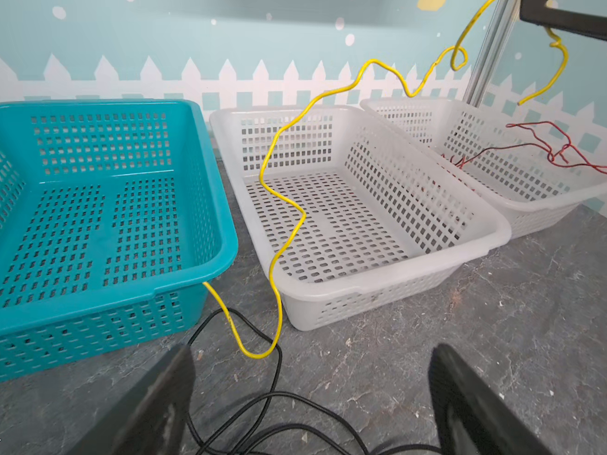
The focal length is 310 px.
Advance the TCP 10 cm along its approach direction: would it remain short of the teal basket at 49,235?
Yes
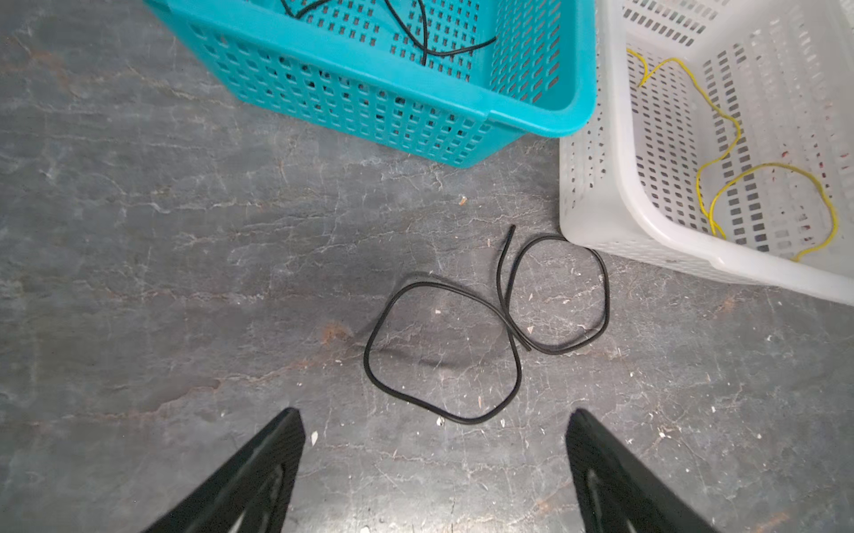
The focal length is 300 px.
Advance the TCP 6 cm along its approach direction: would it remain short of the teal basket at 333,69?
Yes
